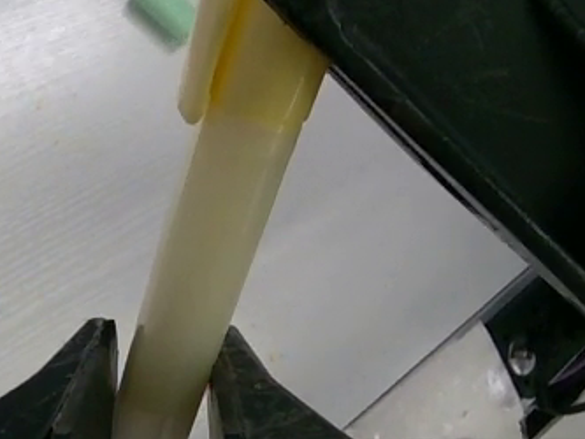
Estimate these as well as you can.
1. Determine whether the spot at pixel (264, 220) is positioned farther from the camera than the spot at pixel (548, 325).
nope
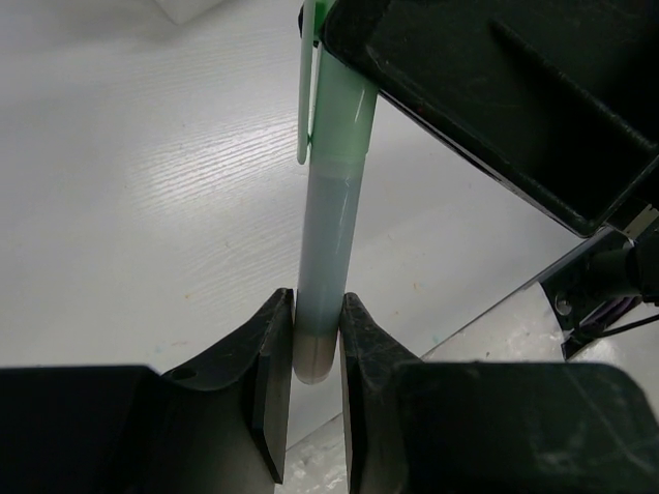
2. Determine whether the spot at pixel (526, 292) is positioned farther from the camera than the spot at pixel (367, 337).
yep
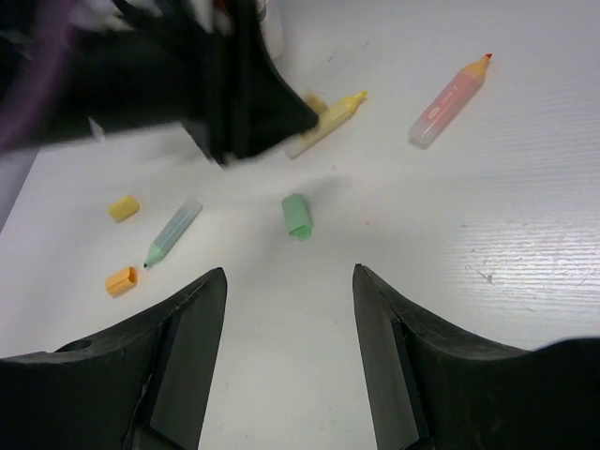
3. Determine whether the spot at pixel (46, 210) is positioned farther from the camera than the spot at pixel (192, 175).
yep
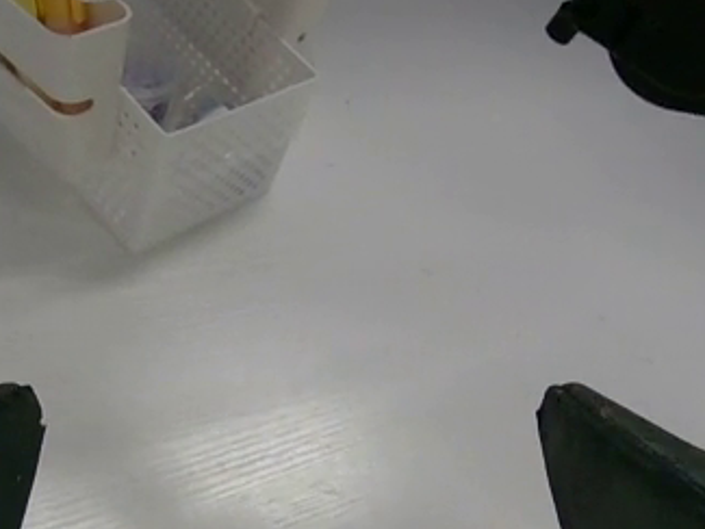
4. Determine whether the spot at pixel (443, 5) is positioned farther from the camera than the spot at pixel (565, 404).
yep
